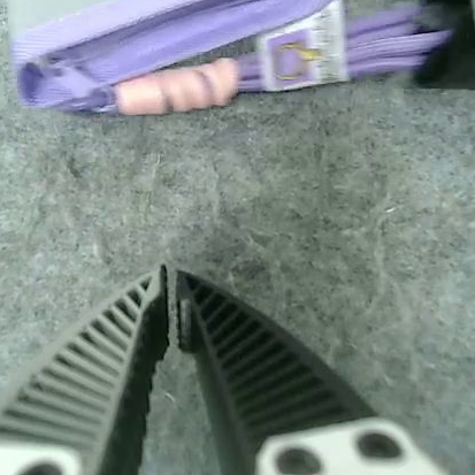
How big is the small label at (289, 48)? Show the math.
Physical size ≈ 2.9 cm
Endpoints: (258, 53), (343, 40)
Apparent size = √((343 − 258)² + (53 − 40)²) = 86 px
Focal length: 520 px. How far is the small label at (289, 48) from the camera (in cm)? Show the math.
Depth = focal length × physical size / apparent size = 520 × 2.9 / 86 = 17.5 cm
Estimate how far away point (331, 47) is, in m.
0.18
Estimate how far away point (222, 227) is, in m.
0.17
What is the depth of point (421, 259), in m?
0.17
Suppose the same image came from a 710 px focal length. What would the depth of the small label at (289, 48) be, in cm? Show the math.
Depth = focal length × physical size / apparent size = 710 × 2.9 / 86 = 23.9 cm
